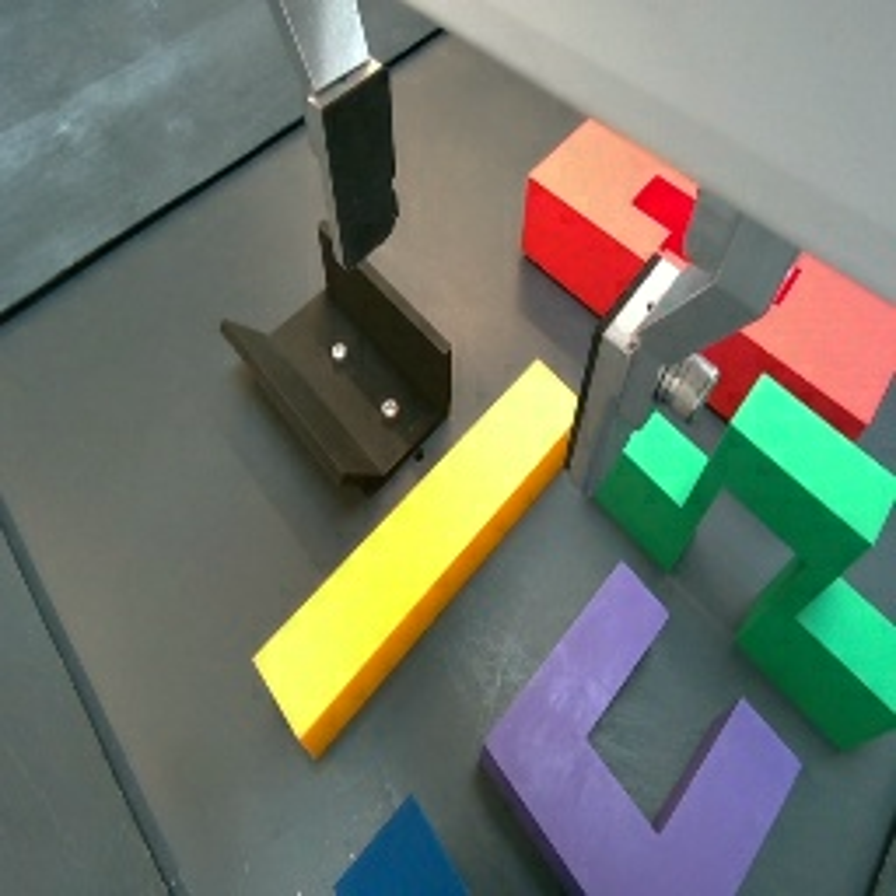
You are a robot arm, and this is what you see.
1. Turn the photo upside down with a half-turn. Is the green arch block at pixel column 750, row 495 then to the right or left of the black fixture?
left
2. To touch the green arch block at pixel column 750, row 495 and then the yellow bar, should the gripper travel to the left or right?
left
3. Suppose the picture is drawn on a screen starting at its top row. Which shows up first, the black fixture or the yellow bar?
the black fixture
